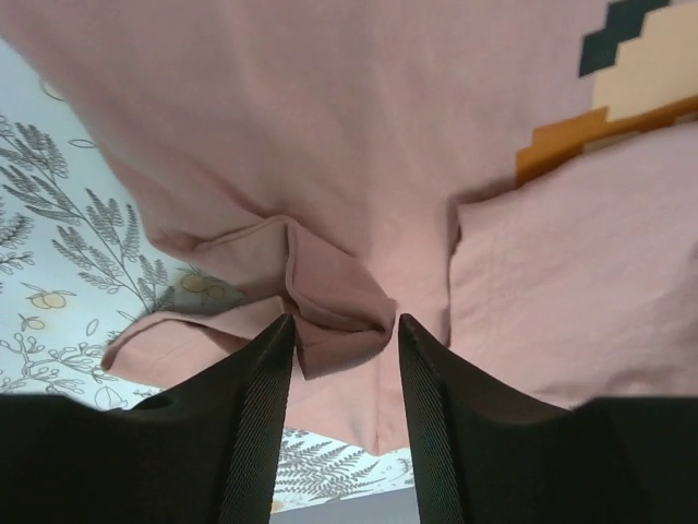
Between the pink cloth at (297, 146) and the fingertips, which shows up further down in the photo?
In the photo, the fingertips appear further down.
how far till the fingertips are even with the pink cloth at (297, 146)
The pink cloth at (297, 146): 1.8 in.
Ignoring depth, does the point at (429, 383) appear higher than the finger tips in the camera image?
No.
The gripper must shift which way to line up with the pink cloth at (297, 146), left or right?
Should be left.
